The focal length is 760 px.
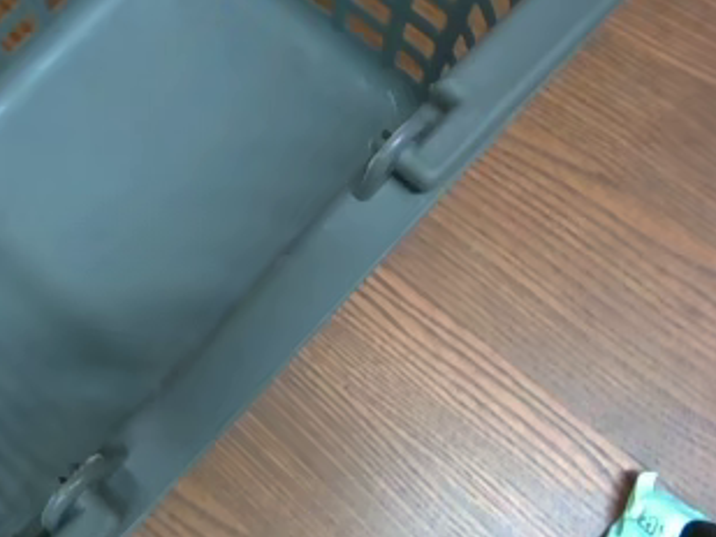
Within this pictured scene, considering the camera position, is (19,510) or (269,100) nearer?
(19,510)

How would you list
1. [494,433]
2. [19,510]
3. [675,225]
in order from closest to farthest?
[19,510] → [494,433] → [675,225]

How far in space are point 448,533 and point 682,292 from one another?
18.4 cm

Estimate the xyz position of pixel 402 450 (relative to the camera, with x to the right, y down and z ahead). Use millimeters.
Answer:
(22, 99, 416)

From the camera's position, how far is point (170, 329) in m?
0.406

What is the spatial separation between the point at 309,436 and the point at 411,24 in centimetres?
22.4

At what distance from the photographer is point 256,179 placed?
0.430m

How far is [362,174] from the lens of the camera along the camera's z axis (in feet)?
0.516

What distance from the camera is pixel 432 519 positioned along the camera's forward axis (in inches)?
16.04

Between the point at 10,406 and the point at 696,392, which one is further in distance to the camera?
the point at 696,392

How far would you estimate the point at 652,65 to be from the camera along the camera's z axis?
0.484 m

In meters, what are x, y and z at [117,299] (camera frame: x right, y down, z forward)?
(-0.135, 0.017, 0.408)

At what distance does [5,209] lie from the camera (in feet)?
1.355

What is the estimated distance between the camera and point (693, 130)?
474 mm

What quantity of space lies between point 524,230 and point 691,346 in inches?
4.18

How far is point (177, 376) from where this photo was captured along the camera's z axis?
5.68 inches

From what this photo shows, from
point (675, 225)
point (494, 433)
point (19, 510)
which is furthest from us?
point (675, 225)

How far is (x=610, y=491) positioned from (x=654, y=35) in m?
0.268

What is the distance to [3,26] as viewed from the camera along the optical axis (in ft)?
1.324

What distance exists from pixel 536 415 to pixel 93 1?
0.351 meters

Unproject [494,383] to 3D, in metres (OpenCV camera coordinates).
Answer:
(0.072, 0.063, 0.429)

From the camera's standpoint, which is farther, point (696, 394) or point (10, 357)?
point (696, 394)

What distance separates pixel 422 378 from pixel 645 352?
0.119 meters
